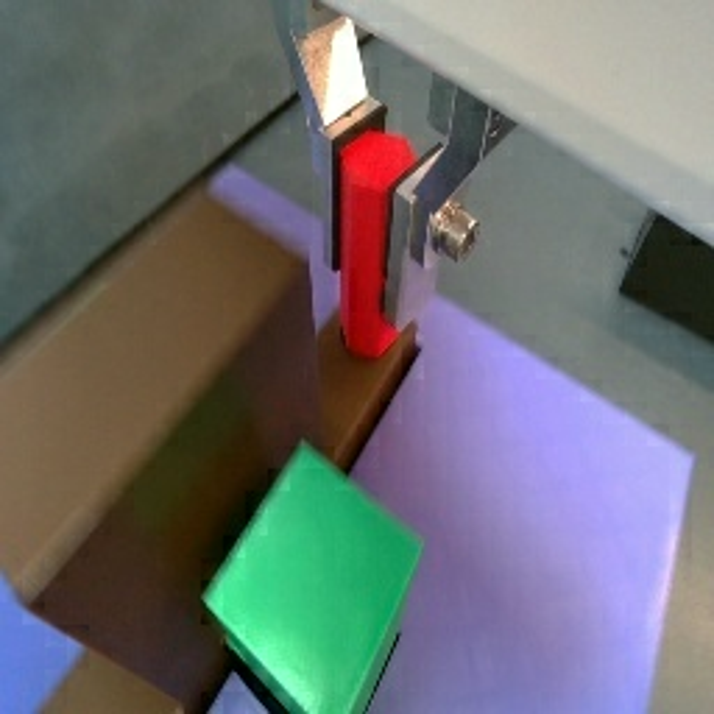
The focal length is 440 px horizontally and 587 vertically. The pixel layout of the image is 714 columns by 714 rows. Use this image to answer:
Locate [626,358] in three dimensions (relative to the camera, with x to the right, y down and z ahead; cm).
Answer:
(15.6, -0.1, 24.3)

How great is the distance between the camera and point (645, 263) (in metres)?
0.248

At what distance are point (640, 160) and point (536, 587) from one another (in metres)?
0.107

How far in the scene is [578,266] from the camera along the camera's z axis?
278mm

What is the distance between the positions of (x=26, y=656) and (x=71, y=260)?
19.4 cm

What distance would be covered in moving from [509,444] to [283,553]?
0.337 ft

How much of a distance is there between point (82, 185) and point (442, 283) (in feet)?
0.749

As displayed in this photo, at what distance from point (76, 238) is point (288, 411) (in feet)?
0.781

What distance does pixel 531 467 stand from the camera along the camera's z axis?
0.499 ft

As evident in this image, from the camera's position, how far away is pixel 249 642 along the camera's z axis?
0.242 ft

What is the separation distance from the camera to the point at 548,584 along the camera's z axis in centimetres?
13.3

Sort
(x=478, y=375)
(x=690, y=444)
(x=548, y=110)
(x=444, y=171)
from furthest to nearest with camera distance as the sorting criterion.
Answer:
(x=690, y=444)
(x=478, y=375)
(x=444, y=171)
(x=548, y=110)

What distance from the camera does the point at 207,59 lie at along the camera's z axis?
12.59 inches

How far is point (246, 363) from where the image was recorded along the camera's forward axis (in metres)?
0.077

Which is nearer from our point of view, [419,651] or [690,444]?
[419,651]

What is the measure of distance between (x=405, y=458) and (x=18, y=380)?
114 millimetres

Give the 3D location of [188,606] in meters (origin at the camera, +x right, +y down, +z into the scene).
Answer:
(-0.033, 0.038, 0.089)

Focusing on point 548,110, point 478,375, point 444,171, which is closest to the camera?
point 548,110

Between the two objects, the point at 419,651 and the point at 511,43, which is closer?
the point at 511,43

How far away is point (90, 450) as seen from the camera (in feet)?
0.207

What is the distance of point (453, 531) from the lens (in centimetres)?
14.1

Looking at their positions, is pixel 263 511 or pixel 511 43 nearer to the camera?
pixel 511 43

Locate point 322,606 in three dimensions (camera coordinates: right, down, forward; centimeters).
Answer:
(-0.5, 3.2, 7.6)
